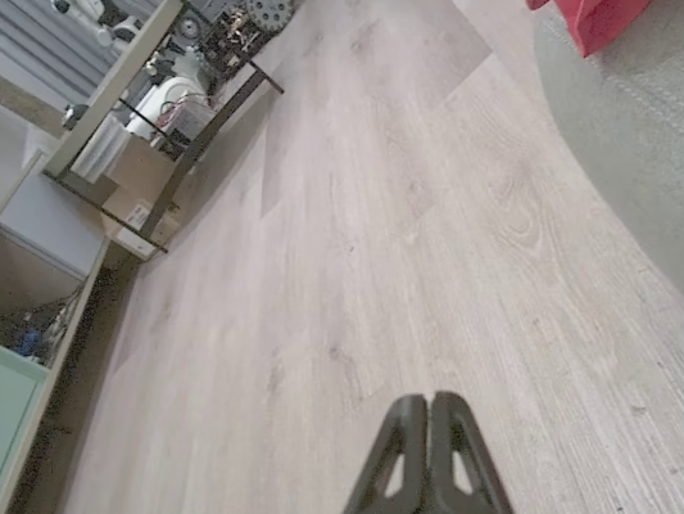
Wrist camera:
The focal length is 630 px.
From the lens, the point at <321, 43> is about two hundred fifty centimetres away.
Measured from the camera, the closer of the point at <629, 7> and the point at <46, 139> is the point at <629, 7>.
Of the point at <602, 30> and the point at <199, 23>, the more distant from the viewpoint is the point at <199, 23>.
